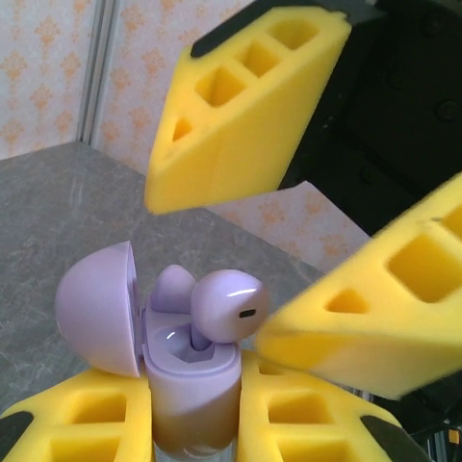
[request] What depth would a depth sensor at the camera report for the lavender earbud at 229,300? Round it. Write numbers in words.
[reply] Seven centimetres
[request] In this picture, how far from the camera is the lid at 96,300? Round it. Write numbers in words.
[reply] Seven centimetres
